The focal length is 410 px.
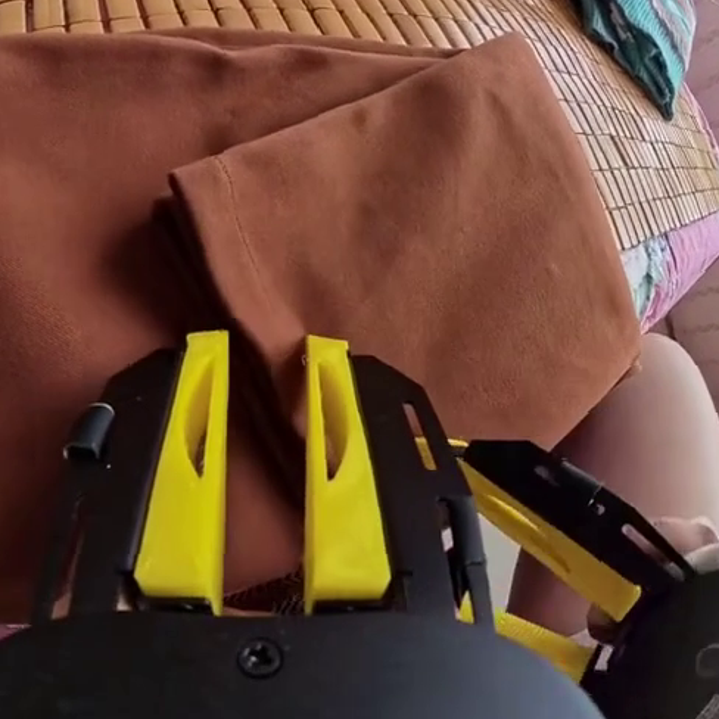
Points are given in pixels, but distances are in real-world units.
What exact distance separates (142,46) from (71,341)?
0.153 meters

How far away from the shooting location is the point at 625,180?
1.303ft

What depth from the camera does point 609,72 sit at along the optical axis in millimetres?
458

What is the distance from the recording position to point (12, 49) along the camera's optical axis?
0.115 meters

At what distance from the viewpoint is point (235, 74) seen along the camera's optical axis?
17.8 cm

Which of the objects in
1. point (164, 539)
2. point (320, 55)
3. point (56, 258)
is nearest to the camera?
point (164, 539)

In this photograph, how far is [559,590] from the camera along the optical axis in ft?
0.904

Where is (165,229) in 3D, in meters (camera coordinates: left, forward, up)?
(0.080, 0.154, 0.055)

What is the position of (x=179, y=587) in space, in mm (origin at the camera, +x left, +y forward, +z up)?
(28, 58, -38)

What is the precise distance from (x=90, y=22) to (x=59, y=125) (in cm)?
10.8

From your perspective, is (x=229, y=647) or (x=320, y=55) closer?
(x=229, y=647)

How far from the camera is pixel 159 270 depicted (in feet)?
0.502

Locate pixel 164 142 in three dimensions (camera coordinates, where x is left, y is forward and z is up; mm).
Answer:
(87, 160, 101)

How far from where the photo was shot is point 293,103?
0.635 ft

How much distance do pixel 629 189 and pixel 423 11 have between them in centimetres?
29.1

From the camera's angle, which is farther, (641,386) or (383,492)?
(641,386)

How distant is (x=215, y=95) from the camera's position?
175 mm

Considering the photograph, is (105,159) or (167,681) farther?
(105,159)

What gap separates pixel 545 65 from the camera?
36.9cm

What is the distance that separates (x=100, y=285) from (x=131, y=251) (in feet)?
0.066

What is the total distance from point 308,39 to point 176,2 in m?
0.099

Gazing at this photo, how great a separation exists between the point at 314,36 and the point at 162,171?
0.152 m

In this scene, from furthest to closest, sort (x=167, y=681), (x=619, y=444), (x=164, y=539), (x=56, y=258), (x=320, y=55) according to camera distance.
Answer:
(x=619, y=444) → (x=320, y=55) → (x=56, y=258) → (x=164, y=539) → (x=167, y=681)
